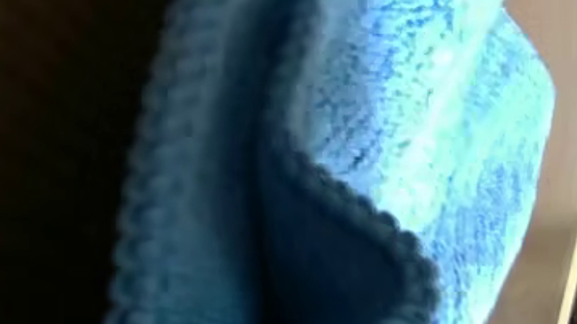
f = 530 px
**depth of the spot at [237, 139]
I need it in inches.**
The camera is 2.7 inches from the spot at [237, 139].

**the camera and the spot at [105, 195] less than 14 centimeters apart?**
Yes.

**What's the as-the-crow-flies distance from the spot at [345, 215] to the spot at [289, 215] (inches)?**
My estimate is 0.3 inches.

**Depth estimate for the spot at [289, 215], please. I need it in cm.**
It's roughly 7.1 centimeters from the lens.

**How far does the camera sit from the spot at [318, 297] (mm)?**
About 74 millimeters.

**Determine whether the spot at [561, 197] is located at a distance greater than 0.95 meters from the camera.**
No.

